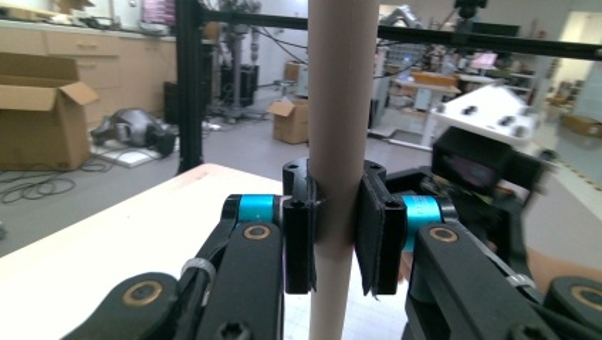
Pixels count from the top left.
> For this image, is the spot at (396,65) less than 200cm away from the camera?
No
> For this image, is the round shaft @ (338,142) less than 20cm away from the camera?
Yes
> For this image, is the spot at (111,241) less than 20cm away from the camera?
No
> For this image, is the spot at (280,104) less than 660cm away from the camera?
Yes
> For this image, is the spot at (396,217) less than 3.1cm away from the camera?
No
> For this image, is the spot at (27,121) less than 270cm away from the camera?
Yes
